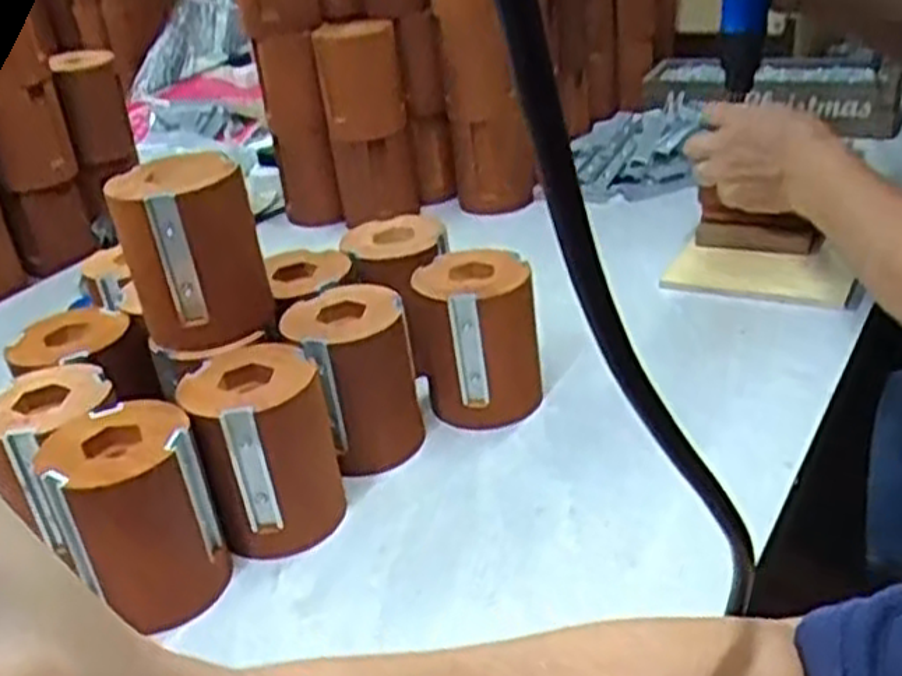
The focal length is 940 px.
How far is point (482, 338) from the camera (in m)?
0.600
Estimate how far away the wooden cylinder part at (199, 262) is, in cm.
57.2
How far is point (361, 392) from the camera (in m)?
0.572
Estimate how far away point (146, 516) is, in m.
0.480
